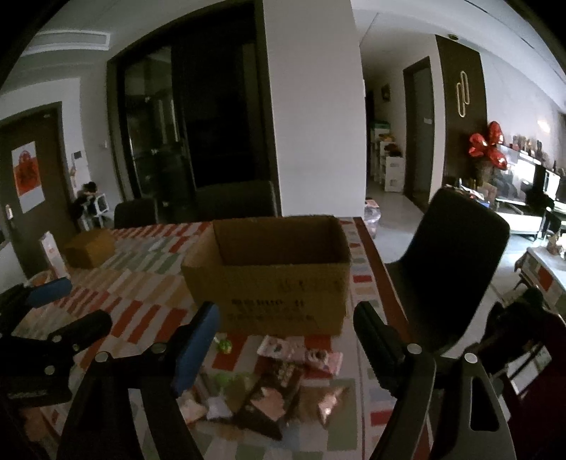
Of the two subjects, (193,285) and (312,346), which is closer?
(193,285)

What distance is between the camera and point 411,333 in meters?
0.30

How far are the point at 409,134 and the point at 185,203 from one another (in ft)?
10.59

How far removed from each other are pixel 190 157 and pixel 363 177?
52.75 inches

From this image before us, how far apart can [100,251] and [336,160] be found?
4.594 feet

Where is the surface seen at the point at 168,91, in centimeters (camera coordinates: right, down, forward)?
(-96.2, -124.2, 126.1)

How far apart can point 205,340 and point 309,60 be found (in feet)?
5.00

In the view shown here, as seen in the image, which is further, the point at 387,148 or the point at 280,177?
the point at 387,148

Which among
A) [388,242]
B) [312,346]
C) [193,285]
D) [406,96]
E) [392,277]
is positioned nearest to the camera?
[193,285]

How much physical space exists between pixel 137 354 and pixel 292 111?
1422 mm

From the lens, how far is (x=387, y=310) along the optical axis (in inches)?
14.19

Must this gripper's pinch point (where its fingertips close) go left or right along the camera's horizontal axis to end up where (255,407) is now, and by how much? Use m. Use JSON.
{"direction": "left", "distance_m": 0.038}

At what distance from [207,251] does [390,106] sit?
4.19 meters

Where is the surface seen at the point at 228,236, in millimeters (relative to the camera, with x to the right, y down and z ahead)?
(-111, -13, 408)

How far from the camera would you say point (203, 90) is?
130.2 cm

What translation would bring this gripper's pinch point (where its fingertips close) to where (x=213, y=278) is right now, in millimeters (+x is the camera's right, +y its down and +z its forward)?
(-98, 9, 148)

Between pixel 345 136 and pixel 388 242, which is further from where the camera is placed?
pixel 388 242

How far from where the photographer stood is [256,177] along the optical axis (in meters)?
1.64

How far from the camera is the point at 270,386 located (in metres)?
0.24

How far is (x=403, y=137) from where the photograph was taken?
9.309 feet

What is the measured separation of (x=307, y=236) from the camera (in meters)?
0.40

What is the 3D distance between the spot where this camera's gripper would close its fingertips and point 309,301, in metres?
0.16

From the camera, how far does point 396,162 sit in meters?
3.01

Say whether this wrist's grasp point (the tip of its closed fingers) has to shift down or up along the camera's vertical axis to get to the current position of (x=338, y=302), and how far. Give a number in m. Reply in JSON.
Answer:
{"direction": "down", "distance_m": 0.043}

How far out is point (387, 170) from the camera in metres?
3.13

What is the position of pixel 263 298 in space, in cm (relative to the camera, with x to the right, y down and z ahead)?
(-3.1, 7.4, 28.9)

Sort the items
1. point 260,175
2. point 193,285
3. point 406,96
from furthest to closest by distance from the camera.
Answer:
point 406,96
point 260,175
point 193,285
